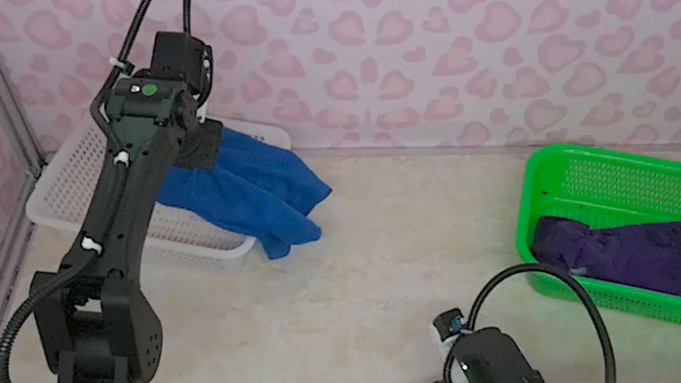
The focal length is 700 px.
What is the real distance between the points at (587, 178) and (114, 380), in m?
0.80
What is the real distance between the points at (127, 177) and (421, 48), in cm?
60.0
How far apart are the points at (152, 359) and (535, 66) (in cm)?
78.7
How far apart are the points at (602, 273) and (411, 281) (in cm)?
27.1
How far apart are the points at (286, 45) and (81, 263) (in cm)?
60.2
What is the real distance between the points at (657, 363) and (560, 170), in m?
0.32
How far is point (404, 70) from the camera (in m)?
1.14
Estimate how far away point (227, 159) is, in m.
1.03
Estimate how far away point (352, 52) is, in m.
1.11
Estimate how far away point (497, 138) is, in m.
1.25
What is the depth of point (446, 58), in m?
1.13
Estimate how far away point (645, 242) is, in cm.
109.4
